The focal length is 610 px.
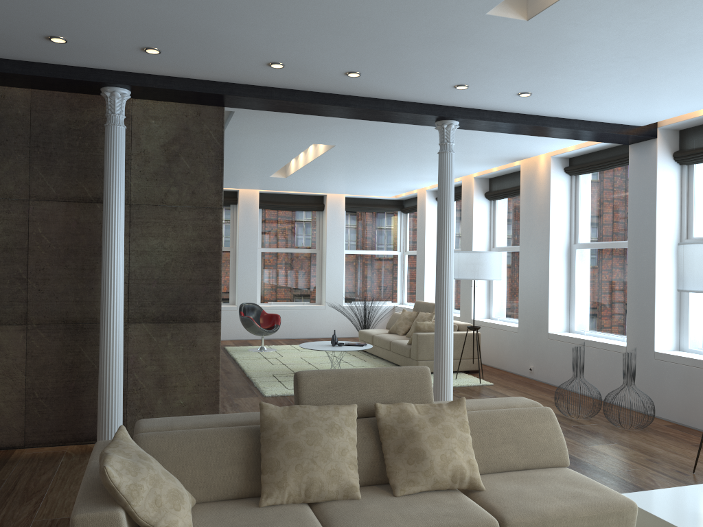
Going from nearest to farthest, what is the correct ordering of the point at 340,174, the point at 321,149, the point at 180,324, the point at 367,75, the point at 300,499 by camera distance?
the point at 300,499, the point at 367,75, the point at 180,324, the point at 321,149, the point at 340,174

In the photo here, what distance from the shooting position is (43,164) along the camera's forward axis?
4.94 meters

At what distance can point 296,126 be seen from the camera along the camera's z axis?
651 cm

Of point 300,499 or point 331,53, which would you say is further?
point 331,53

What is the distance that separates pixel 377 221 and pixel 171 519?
11.3 metres

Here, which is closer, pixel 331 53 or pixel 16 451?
pixel 331 53

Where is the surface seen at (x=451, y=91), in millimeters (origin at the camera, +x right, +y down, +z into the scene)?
(842, -1449, 5131)

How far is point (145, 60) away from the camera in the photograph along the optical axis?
4471 millimetres

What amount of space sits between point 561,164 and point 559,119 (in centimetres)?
226

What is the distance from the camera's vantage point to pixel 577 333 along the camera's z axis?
26.1 feet

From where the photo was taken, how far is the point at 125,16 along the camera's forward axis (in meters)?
3.67

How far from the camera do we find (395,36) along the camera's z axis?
3929 millimetres

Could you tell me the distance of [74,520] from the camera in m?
2.21

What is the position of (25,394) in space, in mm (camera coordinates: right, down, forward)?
(-2629, 1059, 4904)

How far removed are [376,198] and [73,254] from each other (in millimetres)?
8857

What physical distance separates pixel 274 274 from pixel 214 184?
7.42 metres

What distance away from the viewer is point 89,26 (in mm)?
3835

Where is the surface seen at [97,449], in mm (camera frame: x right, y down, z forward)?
(-1246, 916, 2991)

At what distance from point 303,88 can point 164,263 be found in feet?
6.23

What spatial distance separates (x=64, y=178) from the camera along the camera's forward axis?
4993 mm

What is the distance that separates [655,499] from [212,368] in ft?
11.6

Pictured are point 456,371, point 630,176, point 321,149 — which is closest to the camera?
point 630,176

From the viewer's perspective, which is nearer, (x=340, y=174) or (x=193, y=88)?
(x=193, y=88)
